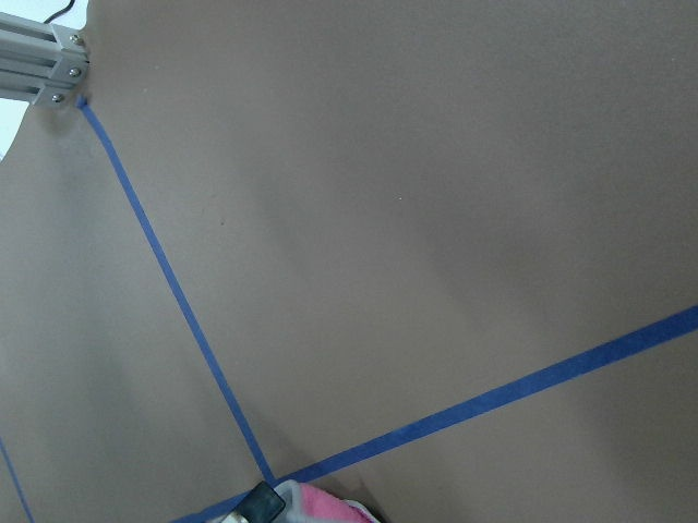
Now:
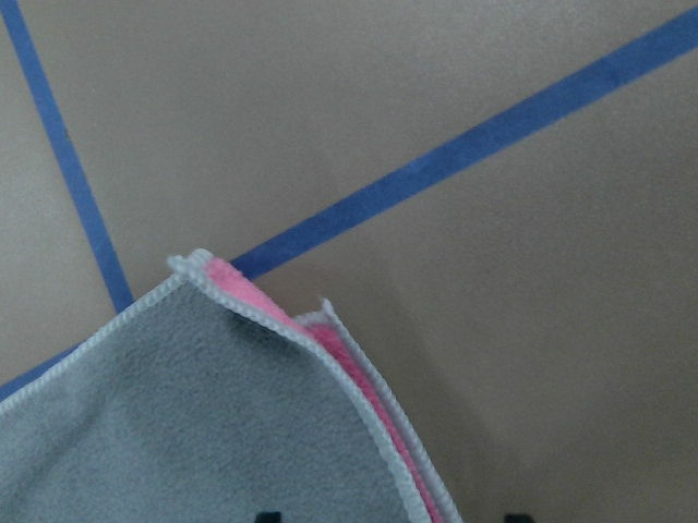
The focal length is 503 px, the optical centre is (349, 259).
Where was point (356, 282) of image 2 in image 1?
[379, 481]
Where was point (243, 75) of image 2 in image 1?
[312, 368]
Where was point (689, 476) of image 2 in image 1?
out of view
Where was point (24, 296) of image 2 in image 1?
[215, 461]
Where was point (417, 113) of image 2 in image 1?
[398, 403]
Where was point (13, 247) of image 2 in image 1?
[206, 435]
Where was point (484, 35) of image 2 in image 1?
[425, 370]
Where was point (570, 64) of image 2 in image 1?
[467, 392]
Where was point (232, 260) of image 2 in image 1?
[319, 460]
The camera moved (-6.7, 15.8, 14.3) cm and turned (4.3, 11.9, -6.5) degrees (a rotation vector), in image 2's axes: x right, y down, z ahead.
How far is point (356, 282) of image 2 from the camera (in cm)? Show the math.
Match in image 1: (379, 481)
Lens distortion: small
With the camera's turn undone = (379, 481) rotated by (-4.3, -11.9, 6.5) degrees = (244, 528)
Shift in y = 528 - 282 = 246 px
Pixels from centre = 528 - 259 = 269 px
Depth = (focal length * move down - pixels from centre * move ahead) / shift = (503 * 15.8 - 269 * 14.3) / 246 = (7947.4 - 3846.7) / 246 = 4100.7 / 246 = 16.7 cm
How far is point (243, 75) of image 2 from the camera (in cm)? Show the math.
Match in image 1: (312, 368)
Lens distortion: small
With the camera's turn undone = (312, 368) rotated by (-4.3, -11.9, 6.5) degrees = (187, 402)
Shift in y = 402 - 75 = 327 px
Pixels from centre = 402 - 259 = 143 px
Depth = (focal length * move down - pixels from centre * move ahead) / shift = (503 * 15.8 - 143 * 14.3) / 327 = (7947.4 - 2044.9) / 327 = 5902.5 / 327 = 18.1 cm
